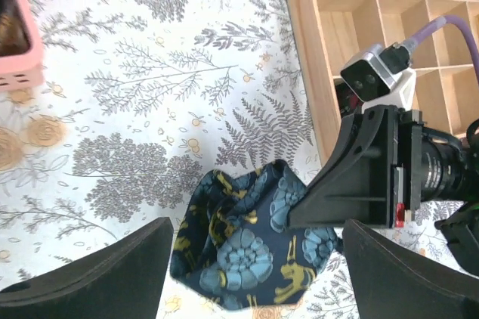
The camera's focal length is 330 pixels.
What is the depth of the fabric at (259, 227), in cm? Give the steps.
True size: about 11.3 cm
Edge pixels: (204, 296), (299, 179)
Size in pixels = sqrt((299 - 204)^2 + (296 - 179)^2) = 151 px
Depth = focal length * true size / size in pixels = 330 * 11.3 / 151 = 24.7 cm
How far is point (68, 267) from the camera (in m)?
0.09
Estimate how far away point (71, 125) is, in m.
0.31
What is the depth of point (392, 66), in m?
0.27
